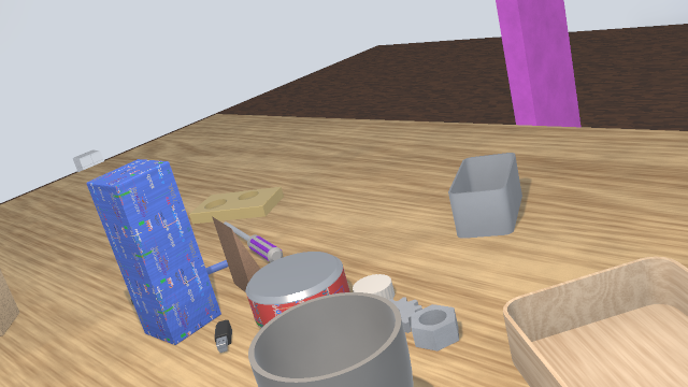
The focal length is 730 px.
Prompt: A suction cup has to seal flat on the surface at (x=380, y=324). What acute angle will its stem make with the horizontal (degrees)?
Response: 1

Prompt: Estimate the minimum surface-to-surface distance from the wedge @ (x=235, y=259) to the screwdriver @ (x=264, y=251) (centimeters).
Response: 1.9

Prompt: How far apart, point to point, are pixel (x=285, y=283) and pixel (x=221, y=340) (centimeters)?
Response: 6.9

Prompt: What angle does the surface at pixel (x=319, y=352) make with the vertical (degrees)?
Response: 6

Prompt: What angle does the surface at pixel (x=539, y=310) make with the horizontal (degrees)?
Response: 90

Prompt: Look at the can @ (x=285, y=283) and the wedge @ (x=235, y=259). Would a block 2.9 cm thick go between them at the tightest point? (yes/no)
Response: no

